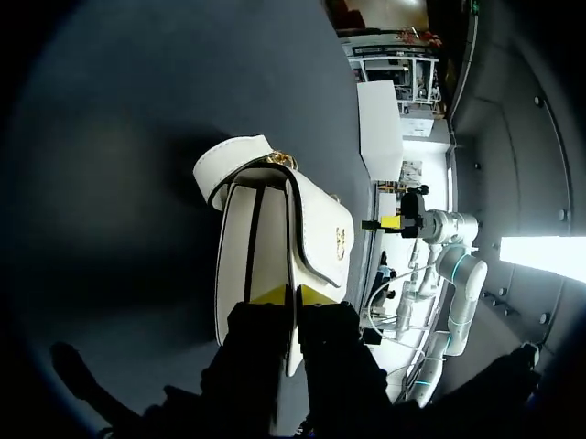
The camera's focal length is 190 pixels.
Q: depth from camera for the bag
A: The camera is 12 centimetres from the bag.
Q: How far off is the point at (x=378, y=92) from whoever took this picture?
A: Somewhere near 57 centimetres.
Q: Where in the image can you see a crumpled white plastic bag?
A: I can't tell, because I don't see any crumpled white plastic bag.
